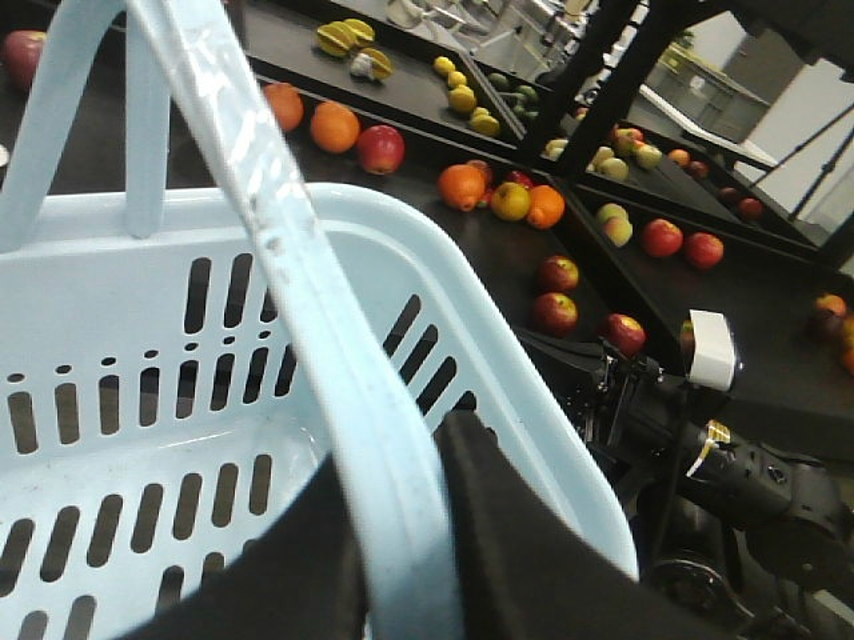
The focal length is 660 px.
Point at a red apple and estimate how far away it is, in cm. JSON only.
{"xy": [703, 247], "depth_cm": 159.3}
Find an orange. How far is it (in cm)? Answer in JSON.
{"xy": [336, 127], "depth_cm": 118.9}
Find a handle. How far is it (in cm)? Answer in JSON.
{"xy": [383, 452], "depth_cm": 8.8}
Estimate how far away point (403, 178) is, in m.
1.29
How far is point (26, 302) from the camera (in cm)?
22.6
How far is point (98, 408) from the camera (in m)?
0.29
